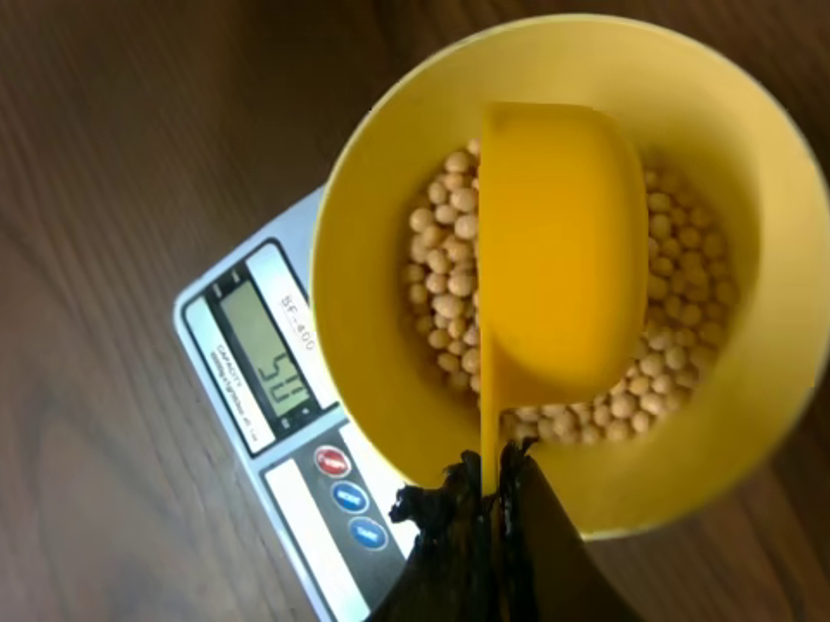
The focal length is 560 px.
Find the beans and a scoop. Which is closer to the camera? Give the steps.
Beans: at (682, 348), depth ≈ 15.5 cm
Scoop: at (561, 227), depth ≈ 9.2 cm
Depths: 9.2 < 15.5
Answer: scoop
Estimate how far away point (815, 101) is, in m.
0.194
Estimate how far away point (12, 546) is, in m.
0.254
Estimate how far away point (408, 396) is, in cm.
15.3
